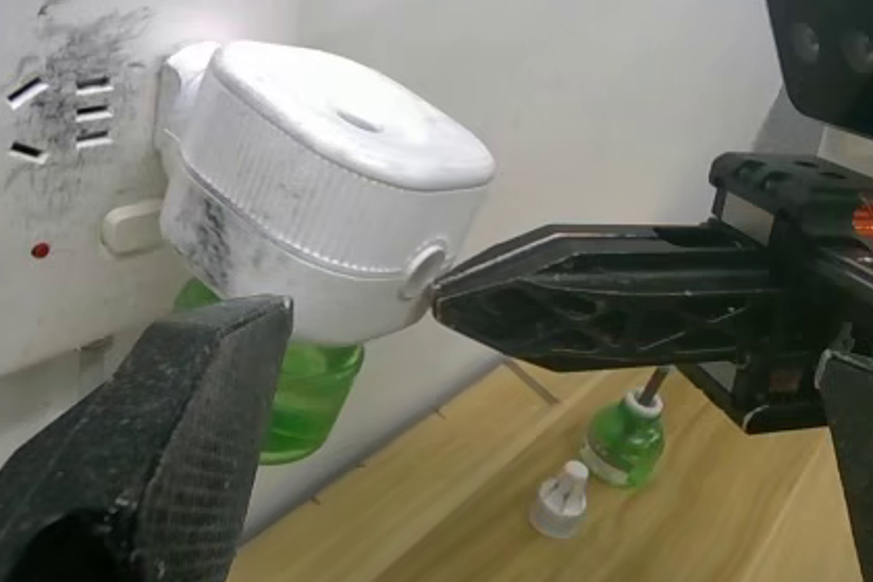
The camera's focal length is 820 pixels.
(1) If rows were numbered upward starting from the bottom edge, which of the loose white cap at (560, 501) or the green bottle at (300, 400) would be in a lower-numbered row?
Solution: the loose white cap
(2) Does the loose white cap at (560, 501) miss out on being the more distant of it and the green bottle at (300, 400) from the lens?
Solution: no
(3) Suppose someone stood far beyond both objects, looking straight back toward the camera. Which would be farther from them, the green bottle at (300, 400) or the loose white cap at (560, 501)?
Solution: the green bottle
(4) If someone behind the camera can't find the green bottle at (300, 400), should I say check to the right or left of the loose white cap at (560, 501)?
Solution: left
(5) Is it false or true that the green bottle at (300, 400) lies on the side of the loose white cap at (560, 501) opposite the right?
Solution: true
